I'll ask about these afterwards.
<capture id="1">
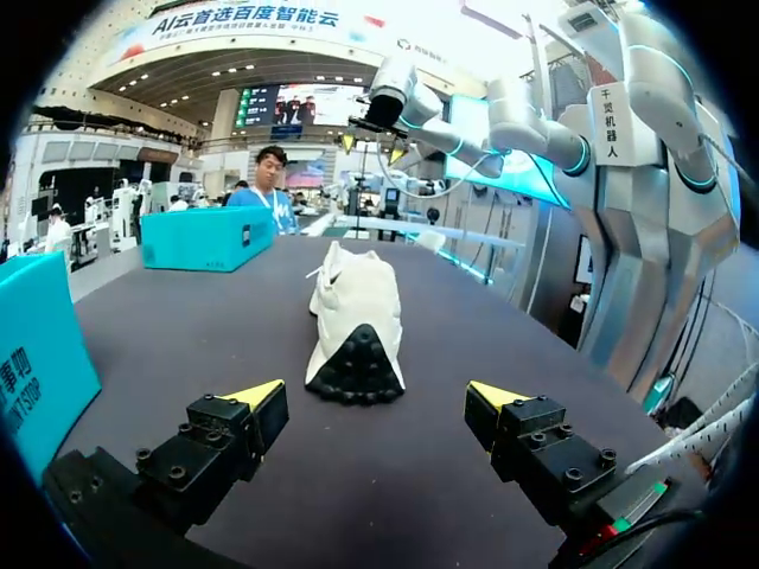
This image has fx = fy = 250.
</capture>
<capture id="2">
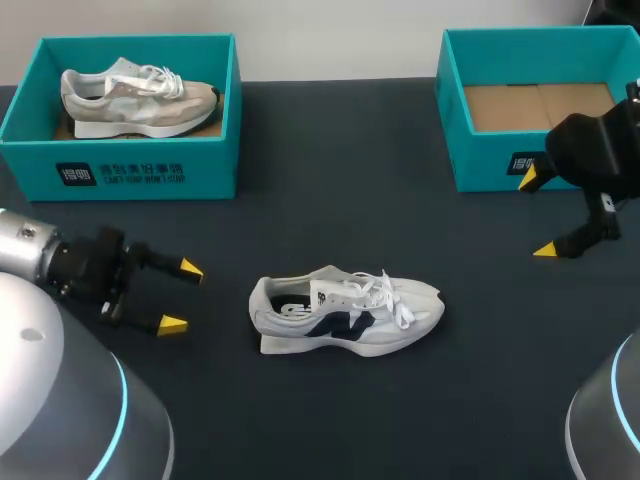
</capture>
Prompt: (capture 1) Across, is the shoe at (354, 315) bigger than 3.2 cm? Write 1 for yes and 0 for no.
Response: 1

